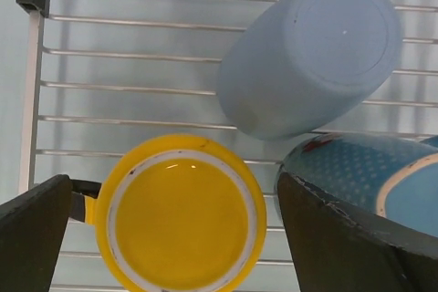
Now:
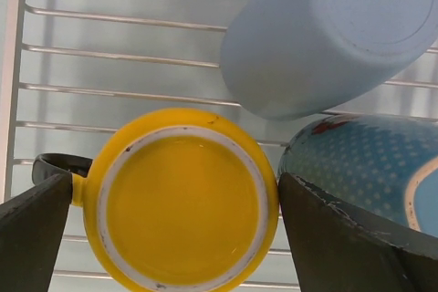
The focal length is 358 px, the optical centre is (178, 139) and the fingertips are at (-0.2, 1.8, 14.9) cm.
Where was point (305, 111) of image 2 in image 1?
[294, 132]
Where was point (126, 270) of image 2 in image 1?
[134, 279]
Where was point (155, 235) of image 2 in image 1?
[159, 244]
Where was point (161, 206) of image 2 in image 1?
[164, 219]
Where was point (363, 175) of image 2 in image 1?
[343, 187]
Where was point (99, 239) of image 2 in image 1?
[110, 252]
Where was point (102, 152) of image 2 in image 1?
[110, 176]
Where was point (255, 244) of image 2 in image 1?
[247, 251]
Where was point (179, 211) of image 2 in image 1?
[179, 222]
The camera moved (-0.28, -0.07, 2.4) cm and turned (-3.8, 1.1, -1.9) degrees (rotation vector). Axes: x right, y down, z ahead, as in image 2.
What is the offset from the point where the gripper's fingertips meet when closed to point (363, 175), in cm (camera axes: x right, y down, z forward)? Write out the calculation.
Match in image 1: (343, 187)
Lens distortion: small
With the camera's turn undone = (343, 187) rotated by (3.8, -1.1, 1.9) degrees = (332, 168)
Parallax in x = 332 - 363 = -31 px
Pixels from centre = 332 - 178 = 154 px
Depth = (focal length × move right - pixels from centre × move ahead) / parallax = (358 × (-0.28) - 154 × 2.4) / (-31) = (-100.24 - 369.6) / (-31) = -469.84 / (-31) = 15.2 cm
Right of the camera = (x - centre x) × depth / focal length = (363 - 178) × 15.2 / 358 = 7.9 cm
Down from the camera = (y - centre y) × depth / focal length = (175 - 139) × 15.2 / 358 = 1.5 cm
Offset = (right, down, depth) - fingertips = (7.9, 1.5, 15.2) - (-0.2, 1.8, 14.9) = (8.1, -0.3, 0.3) cm
Would closing now pinch that exact spot? no
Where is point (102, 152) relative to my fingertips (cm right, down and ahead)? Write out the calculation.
Match in image 1: (110, 176)
Lens distortion: small
With the camera's turn undone = (110, 176) rotated by (3.8, -1.1, 1.9) degrees = (102, 150)
Parallax in y = 150 - 152 = -2 px, too small to triangulate
Estimated depth ≈ 14.4 cm
Right of the camera = (x - centre x) × depth / focal length = (102 - 178) × 14.4 / 358 = -3.1 cm
Down from the camera = (y - centre y) × depth / focal length = (152 - 139) × 14.4 / 358 = 0.5 cm
Offset = (right, down, depth) - fingertips = (-3.1, 0.5, 14.4) - (-0.2, 1.8, 14.9) = (-2.9, -1.3, -0.5) cm
Would closing now pinch that exact spot? maybe
